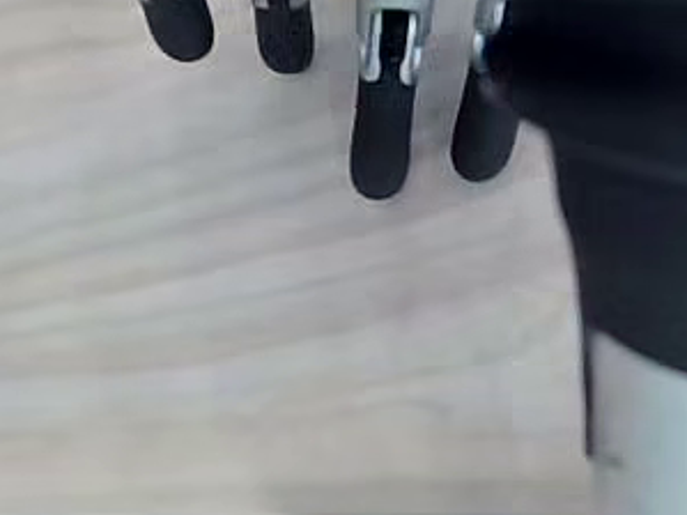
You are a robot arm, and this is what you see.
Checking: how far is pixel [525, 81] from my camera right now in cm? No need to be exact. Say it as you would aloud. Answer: Six centimetres.
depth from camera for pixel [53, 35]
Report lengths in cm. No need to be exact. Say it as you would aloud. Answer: Twenty-six centimetres.
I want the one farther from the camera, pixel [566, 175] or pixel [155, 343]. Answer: Pixel [155, 343].
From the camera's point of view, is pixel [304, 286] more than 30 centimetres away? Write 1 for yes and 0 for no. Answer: 0
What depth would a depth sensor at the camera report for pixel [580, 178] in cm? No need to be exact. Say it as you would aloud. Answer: Six centimetres.
